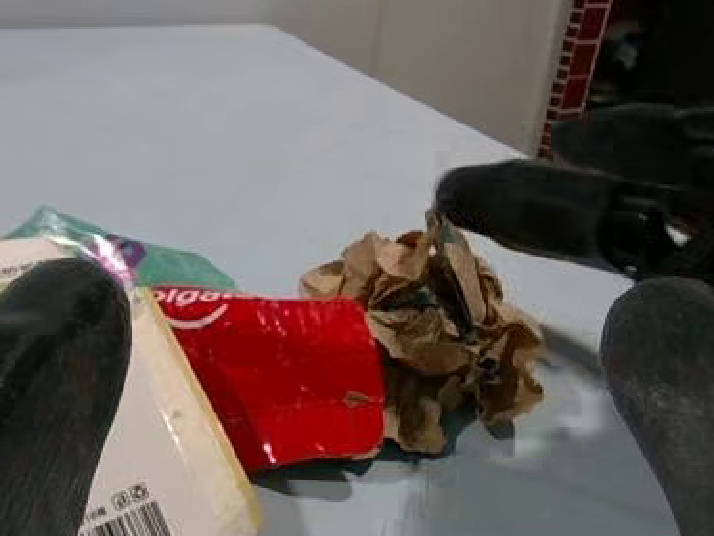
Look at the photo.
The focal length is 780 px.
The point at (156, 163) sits 0.445 m from the camera.
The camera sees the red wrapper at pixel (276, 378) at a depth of 0.233 m.
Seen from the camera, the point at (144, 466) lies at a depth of 0.182 m.
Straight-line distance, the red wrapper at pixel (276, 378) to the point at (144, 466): 0.059 m.
